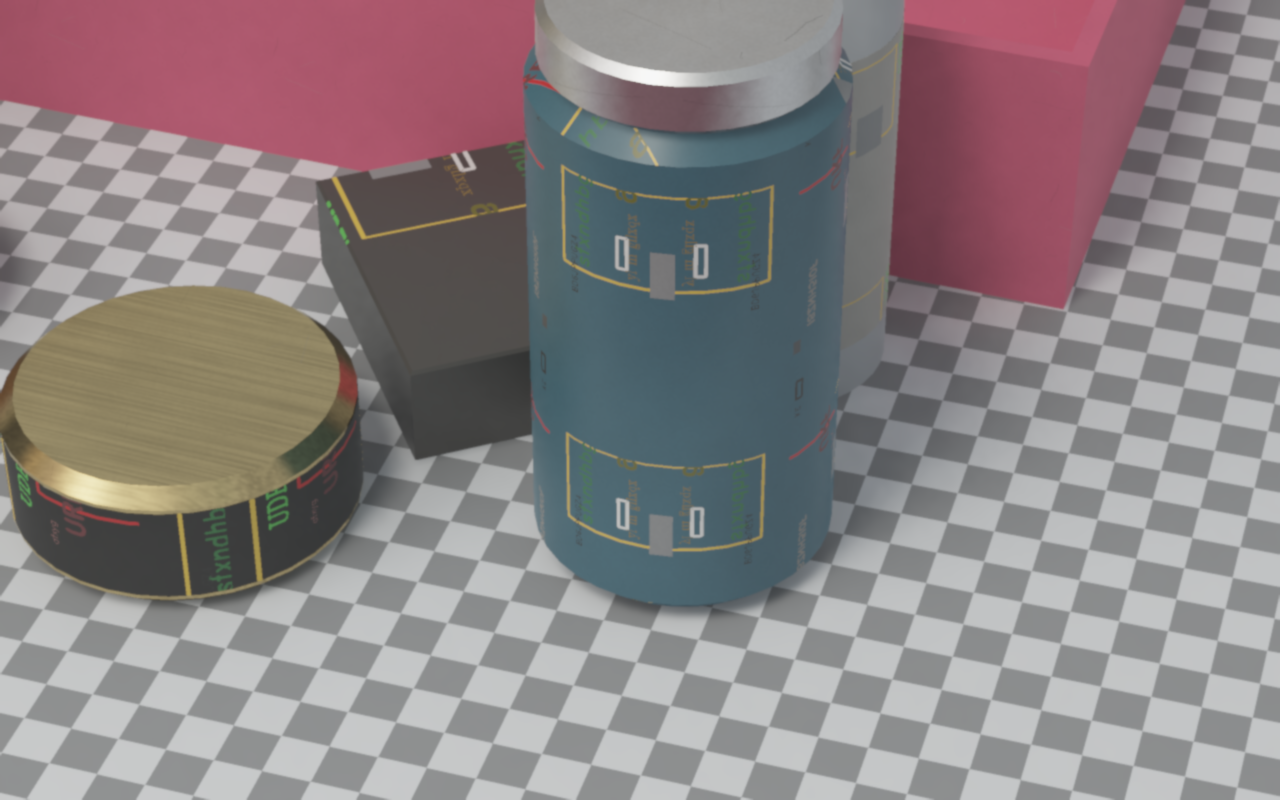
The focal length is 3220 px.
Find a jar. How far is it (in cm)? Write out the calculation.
Pixel: (685, 288)
Edges: (529, 303), (841, 303)
Apparent span = 841 - 529 = 312 px
Physical span: about 6.9 cm
Depth = focal length * physical span / apparent span = 3220 * 6.9 / 312 = 71.2 cm
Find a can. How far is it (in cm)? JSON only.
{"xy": [182, 442], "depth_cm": 74.4}
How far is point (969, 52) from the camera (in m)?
0.81
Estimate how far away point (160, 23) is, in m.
0.89
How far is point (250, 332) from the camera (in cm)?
77.7
